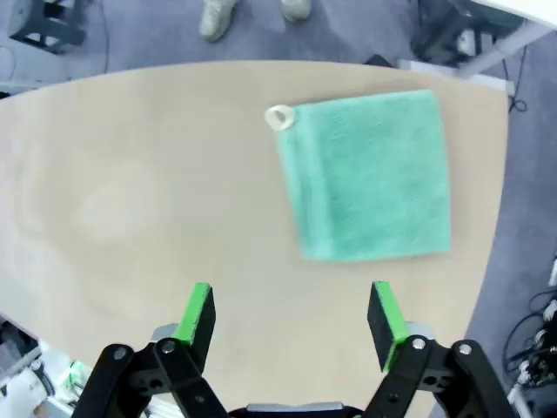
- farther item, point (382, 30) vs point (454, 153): Point (382, 30).
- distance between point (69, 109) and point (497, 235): 1.503 m.
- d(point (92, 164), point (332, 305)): 0.420 m.
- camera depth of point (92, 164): 0.437 m.
